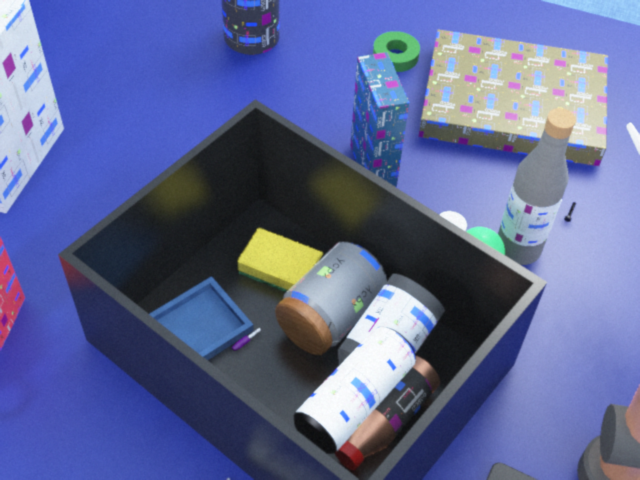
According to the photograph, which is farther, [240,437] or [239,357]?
[239,357]

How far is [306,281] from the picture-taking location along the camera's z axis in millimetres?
1042

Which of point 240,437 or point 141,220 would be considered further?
point 141,220

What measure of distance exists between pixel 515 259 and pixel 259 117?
0.365 meters

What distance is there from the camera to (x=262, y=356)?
1.068 metres

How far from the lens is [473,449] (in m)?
1.009

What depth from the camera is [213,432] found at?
97.1 centimetres

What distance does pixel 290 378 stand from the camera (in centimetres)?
105.2

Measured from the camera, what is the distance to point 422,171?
125.3 centimetres

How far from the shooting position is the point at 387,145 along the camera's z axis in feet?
3.790

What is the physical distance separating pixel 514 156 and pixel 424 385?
41.5 cm

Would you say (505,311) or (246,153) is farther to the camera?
(246,153)

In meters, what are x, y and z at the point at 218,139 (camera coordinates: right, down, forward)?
(-0.116, -0.114, 1.051)

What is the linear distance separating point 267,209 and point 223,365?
236mm

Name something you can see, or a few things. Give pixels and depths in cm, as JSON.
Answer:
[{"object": "box", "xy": [378, 117], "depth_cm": 111.0}, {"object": "sponge", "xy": [276, 260], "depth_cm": 111.8}]

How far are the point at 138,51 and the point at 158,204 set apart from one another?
0.441 m

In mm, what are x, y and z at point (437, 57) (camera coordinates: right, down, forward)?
(170, -265, 1339)

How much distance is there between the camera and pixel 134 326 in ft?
3.030
